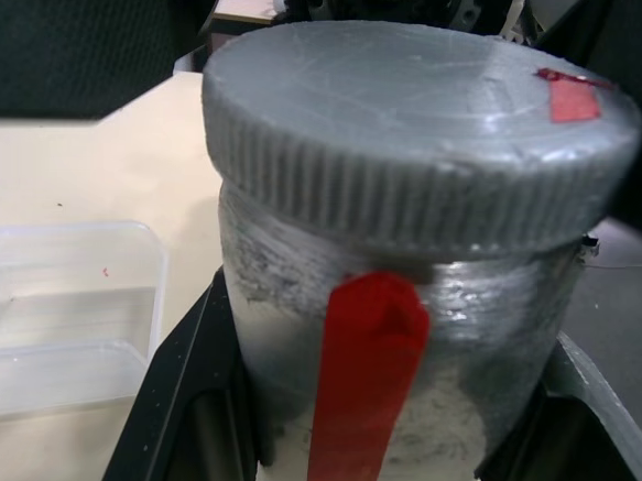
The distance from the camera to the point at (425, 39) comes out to 0.07 m.
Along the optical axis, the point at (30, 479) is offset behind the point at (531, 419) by 0.12 m.
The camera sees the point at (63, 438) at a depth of 0.20 m.
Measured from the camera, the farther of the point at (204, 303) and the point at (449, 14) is the point at (449, 14).
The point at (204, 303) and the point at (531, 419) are 0.05 m apart.
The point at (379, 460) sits 0.06 m from the camera.
